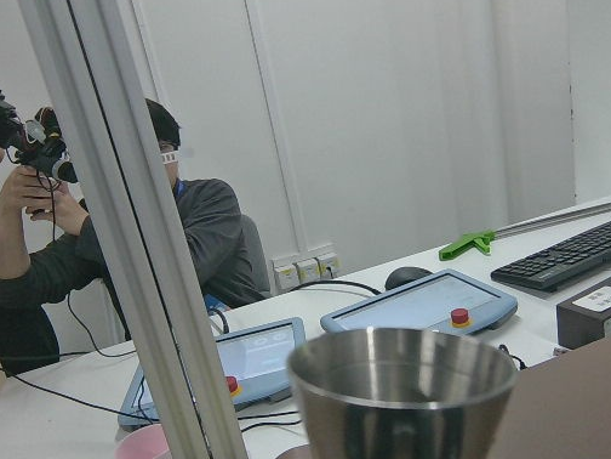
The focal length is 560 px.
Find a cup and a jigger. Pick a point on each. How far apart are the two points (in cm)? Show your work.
Cup: at (143, 455), depth ≈ 67.3 cm
Jigger: at (401, 407), depth ≈ 13.9 cm
Difference across the image ≈ 32.5 cm
Depth difference = 67.3 − 13.9 = 53.4 cm
Total distance = √(difference across the image² + depth difference²) = √(32.5² + 53.4²) = 62.5 cm
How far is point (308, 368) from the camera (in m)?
0.178
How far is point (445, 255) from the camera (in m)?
1.267
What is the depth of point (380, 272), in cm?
126.7
